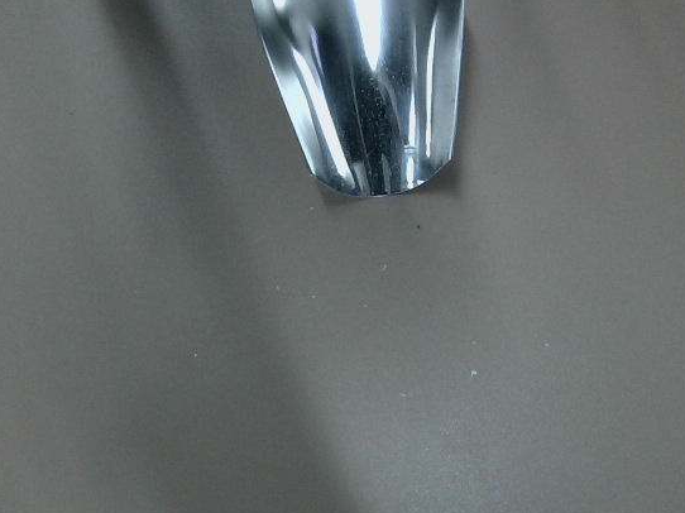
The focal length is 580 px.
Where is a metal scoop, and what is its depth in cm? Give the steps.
Position in the image: (360, 10)
Edge pixels: (272, 65), (459, 65)
Size in the image = 459 - 272 = 187 px
True size: about 8.7 cm
Distance from the camera = focal length * true size / size in the image = 580 * 8.7 / 187 = 27.0 cm
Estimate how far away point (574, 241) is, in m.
0.300
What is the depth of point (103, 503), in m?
0.300
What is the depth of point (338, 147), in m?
0.277
